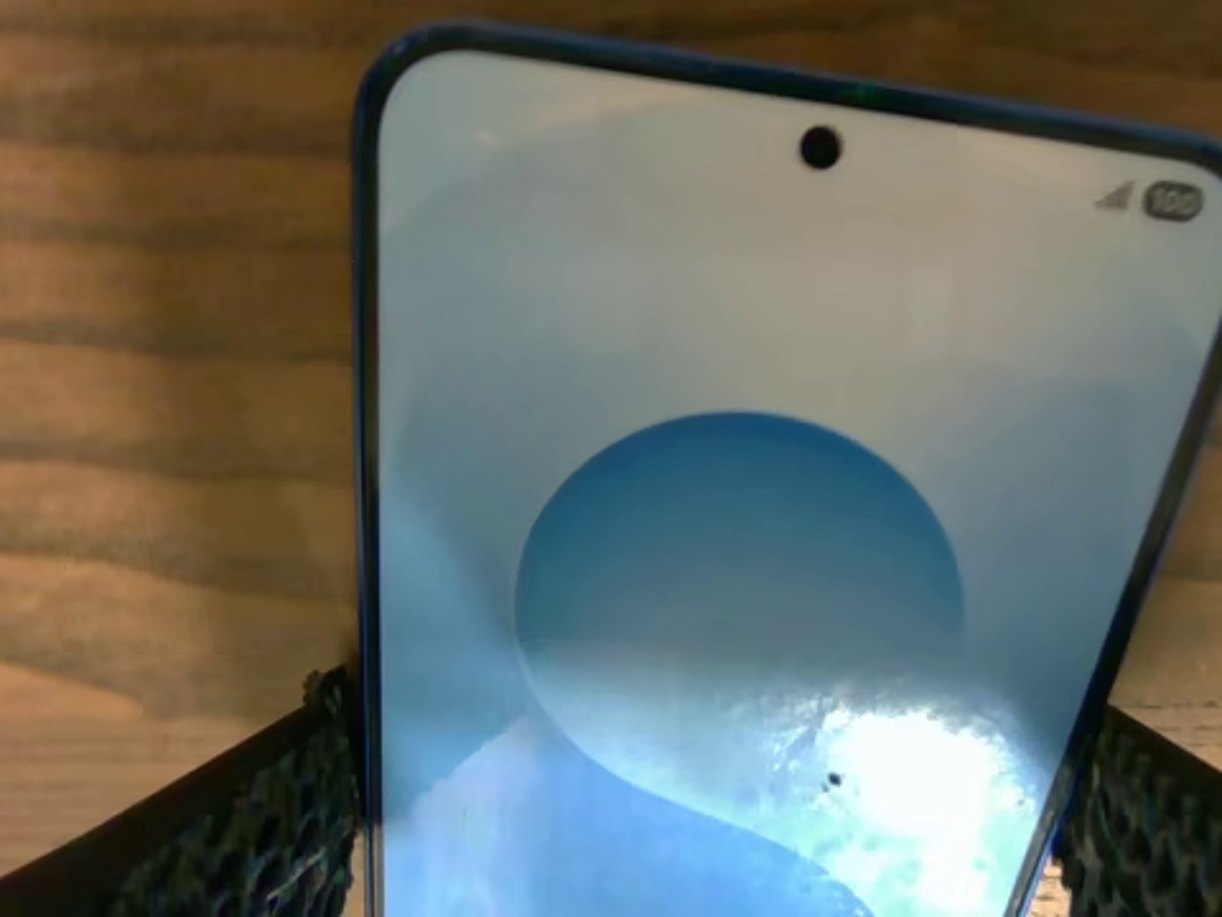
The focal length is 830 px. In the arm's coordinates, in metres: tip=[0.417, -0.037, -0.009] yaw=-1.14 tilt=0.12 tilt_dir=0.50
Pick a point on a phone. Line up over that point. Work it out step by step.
Phone: pixel (800, 322)
Where the gripper would land: (711, 752)
Offset right in the image ~ 0.007 m
Offset up in the image ~ 0.051 m
Image right, in the arm's axes = (cos(yaw), sin(yaw)) = (cos(-1.14), sin(-1.14)) = (0.418, -0.909)
Image up, in the arm's axes = (-sin(yaw), cos(yaw)) = (0.909, 0.418)
Move = offset right * image right + offset up * image up = 0.007 * (0.418, -0.909) + 0.051 * (0.909, 0.418) = (0.049, 0.015) m
New position = tip + move = (0.417, -0.037) + (0.049, 0.015) = (0.466, -0.022) m
Distance to move = sqrt(0.049**2 + 0.015**2) = 0.051 m
Already lined up (within 0.02 m)? 0.051 >= 0.02, so no
